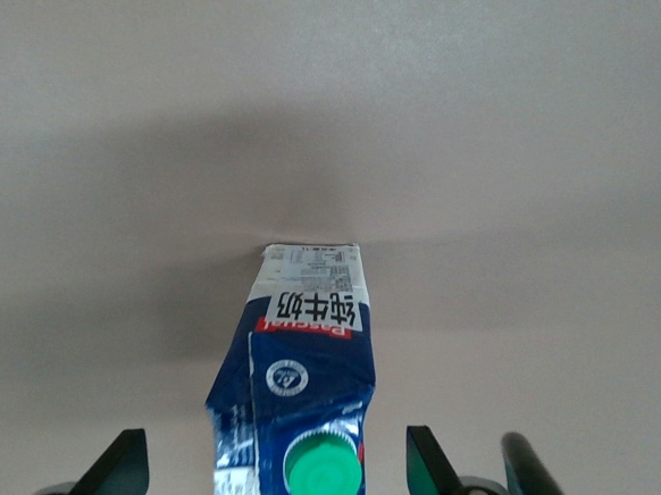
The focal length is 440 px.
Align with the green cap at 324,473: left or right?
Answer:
Right
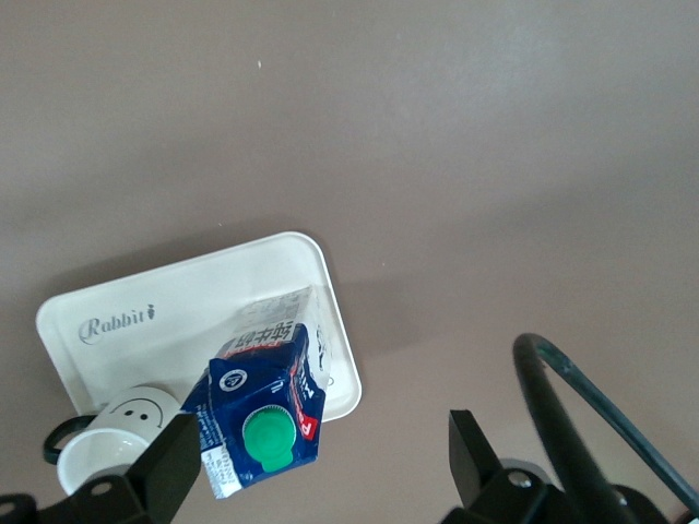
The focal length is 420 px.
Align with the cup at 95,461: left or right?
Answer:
Left
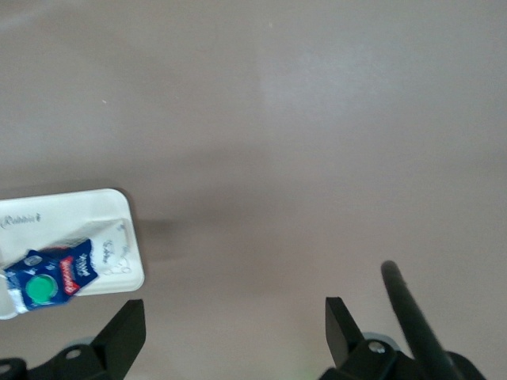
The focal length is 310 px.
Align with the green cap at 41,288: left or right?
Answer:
Left
